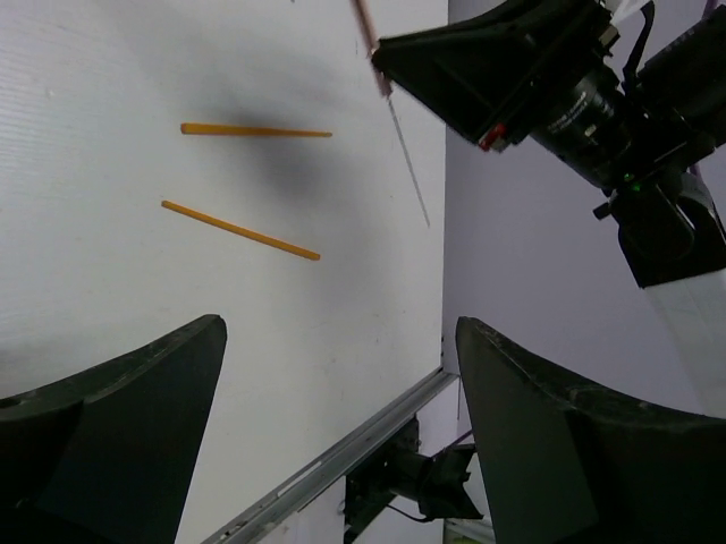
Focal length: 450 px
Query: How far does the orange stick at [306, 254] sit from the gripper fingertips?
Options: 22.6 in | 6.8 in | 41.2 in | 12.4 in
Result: 12.4 in
